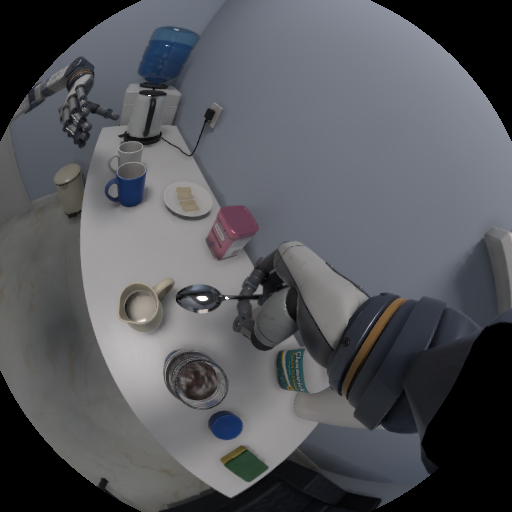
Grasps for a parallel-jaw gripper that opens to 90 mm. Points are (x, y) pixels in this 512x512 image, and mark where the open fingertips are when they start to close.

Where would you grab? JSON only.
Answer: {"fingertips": [[208, 434], [239, 412]]}

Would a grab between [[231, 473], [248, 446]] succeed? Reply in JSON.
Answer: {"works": true}

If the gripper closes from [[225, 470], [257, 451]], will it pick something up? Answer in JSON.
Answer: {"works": true}

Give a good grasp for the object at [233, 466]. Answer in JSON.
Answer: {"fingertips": [[228, 472], [257, 452]]}

